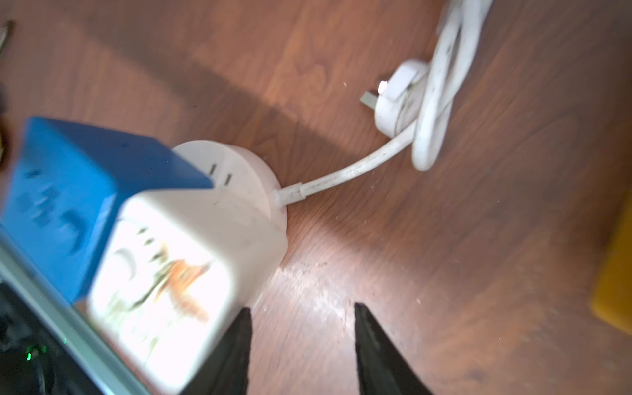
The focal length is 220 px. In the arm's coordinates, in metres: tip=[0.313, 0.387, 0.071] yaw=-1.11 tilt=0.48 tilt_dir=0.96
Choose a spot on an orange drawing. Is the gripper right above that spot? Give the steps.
Orange drawing: at (164, 274)
Going straight down, the gripper lands at: (329, 270)
Error right in the picture ≈ -0.050 m
Error up in the picture ≈ 0.024 m
Picture right, in the arm's axes = (cos(yaw), sin(yaw)) = (cos(-1.11), sin(-1.11)) = (0.445, -0.896)
Picture up, in the arm's axes = (-sin(yaw), cos(yaw)) = (0.896, 0.445)
Move = error right * picture right + error up * picture up = -0.050 * (0.445, -0.896) + 0.024 * (0.896, 0.445) = (-0.001, 0.055) m
New position = tip + move = (0.313, 0.387) + (-0.001, 0.055) = (0.312, 0.442) m
Distance to move = sqrt((-0.001)^2 + 0.055^2) = 0.055 m
Lined up (within 0.02 m)? 0.055 >= 0.02, so no
